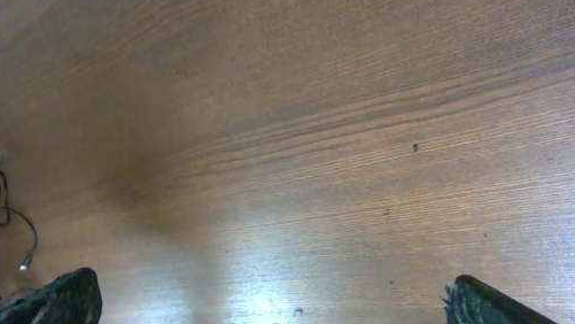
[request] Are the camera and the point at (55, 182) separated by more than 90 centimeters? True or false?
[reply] false
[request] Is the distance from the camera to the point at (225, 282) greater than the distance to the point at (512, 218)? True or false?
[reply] true
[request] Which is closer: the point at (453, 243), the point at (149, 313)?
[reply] the point at (453, 243)
